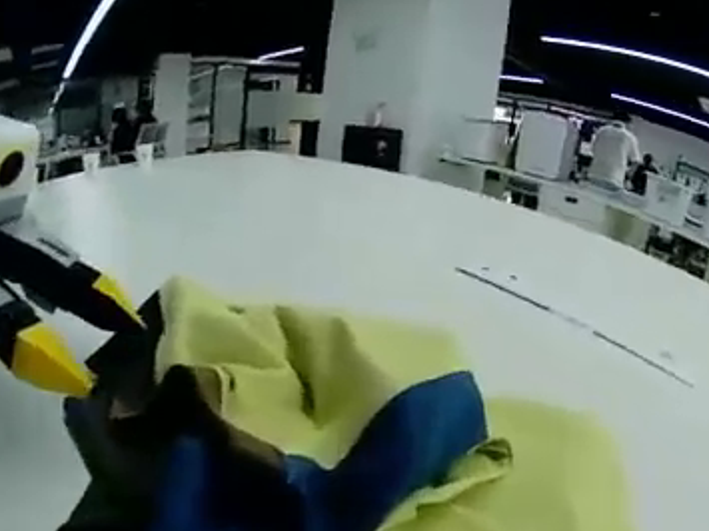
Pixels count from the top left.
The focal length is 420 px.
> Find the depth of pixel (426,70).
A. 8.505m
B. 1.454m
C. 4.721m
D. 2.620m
D
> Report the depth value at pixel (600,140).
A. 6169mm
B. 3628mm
B
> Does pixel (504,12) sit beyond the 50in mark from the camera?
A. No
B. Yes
B
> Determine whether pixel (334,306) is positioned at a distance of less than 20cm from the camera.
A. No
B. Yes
A
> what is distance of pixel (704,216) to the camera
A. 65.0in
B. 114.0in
A
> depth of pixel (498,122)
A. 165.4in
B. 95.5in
B
